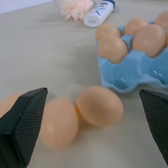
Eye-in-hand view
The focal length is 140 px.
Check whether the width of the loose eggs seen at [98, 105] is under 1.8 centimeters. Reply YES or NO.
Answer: NO
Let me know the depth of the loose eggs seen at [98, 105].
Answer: 13 centimeters
